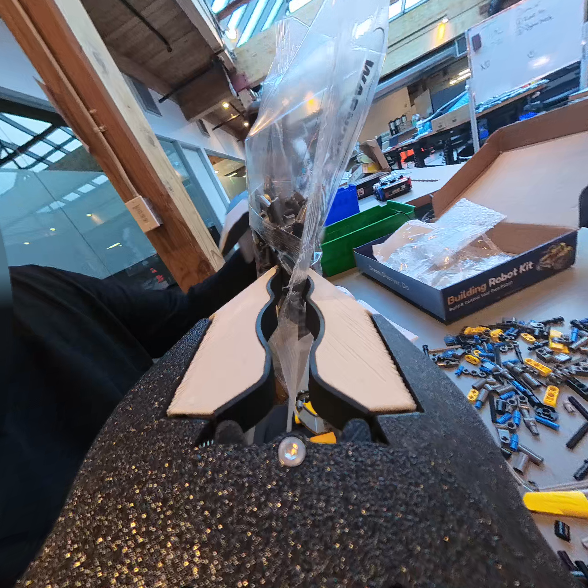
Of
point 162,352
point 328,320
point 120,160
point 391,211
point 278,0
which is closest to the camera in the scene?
point 328,320

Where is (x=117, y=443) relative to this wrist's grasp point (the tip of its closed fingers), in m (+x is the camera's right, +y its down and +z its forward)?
(-0.040, 0.048, -0.096)

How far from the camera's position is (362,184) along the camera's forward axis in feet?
4.090

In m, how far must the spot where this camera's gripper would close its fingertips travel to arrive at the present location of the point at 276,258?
0.027

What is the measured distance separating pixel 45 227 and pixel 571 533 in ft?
9.975

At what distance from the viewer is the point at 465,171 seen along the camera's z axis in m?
0.617

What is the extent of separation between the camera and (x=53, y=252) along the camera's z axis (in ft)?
6.690

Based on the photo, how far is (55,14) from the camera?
0.720m

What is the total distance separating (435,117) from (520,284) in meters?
3.548

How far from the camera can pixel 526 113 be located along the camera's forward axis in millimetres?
2698

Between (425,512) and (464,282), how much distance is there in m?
0.386

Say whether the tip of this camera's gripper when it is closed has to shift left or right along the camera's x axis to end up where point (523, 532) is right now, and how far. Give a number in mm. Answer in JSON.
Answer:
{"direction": "right", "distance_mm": 42}

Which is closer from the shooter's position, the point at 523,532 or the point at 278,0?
the point at 523,532

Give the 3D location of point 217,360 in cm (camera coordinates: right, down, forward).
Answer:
(-2.4, 2.1, 7.7)

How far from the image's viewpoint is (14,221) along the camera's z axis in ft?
6.212

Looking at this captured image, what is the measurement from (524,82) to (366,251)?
3.084 m

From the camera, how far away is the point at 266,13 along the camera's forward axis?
473.4 centimetres

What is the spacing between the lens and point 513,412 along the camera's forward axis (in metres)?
0.245

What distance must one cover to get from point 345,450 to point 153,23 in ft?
16.440

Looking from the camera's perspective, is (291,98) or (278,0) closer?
(291,98)

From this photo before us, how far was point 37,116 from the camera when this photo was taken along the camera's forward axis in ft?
7.220

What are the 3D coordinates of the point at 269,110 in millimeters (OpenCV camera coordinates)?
(-11, -80, 108)

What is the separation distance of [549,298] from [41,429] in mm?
637

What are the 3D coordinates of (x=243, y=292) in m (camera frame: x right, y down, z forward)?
(-0.023, 0.000, 0.111)

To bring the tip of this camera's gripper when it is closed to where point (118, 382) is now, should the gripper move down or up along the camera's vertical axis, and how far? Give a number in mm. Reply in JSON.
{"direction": "down", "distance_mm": 134}

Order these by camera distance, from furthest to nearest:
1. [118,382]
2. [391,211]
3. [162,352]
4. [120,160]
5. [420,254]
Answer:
[120,160] → [391,211] → [420,254] → [162,352] → [118,382]

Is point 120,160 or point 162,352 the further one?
point 120,160
